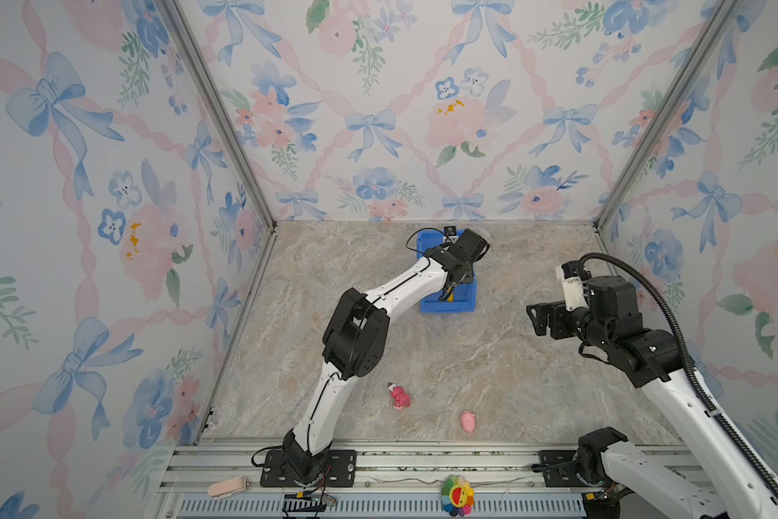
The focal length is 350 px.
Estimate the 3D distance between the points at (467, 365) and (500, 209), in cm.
57.8
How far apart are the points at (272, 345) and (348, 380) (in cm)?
45.4
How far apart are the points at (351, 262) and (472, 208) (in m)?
0.46
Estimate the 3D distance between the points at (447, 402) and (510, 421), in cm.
15.2
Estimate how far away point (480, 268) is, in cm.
110.3
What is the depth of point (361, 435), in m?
0.80
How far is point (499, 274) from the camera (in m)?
1.09
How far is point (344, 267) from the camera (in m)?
1.10
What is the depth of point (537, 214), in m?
1.24
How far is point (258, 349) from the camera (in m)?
0.94
